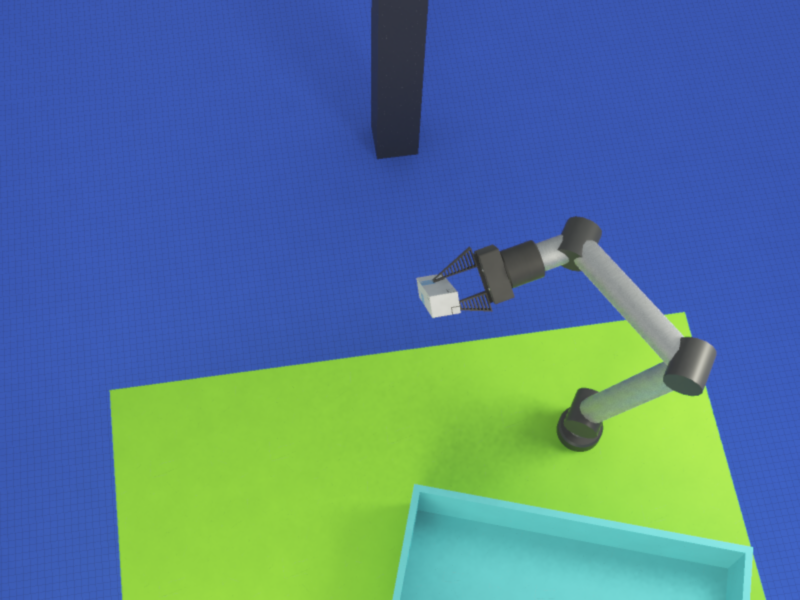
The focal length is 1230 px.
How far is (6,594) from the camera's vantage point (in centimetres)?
286.9

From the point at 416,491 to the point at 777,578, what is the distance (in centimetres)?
120.1

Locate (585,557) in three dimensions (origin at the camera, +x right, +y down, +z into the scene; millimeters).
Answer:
(339, 470, 2241)

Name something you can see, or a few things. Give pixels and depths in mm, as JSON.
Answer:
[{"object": "box", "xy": [438, 296], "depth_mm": 1998}]

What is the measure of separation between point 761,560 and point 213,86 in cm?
194.6

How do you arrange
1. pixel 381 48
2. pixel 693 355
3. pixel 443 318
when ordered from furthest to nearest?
pixel 443 318 → pixel 381 48 → pixel 693 355

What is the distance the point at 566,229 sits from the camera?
2.095 metres

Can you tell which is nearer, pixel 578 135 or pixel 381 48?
pixel 381 48

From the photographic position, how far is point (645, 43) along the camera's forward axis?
359.5cm

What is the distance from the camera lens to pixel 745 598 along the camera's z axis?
6.883 ft

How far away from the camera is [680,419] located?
2.363 metres

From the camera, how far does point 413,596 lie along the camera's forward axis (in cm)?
220.3

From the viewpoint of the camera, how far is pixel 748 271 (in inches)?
129.09

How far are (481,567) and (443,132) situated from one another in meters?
1.549

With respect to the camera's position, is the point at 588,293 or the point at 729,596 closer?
the point at 729,596

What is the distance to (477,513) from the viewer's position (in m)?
2.220

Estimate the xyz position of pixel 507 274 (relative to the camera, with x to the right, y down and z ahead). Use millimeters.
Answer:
(182, -43, 2073)

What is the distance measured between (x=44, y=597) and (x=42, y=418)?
447 millimetres
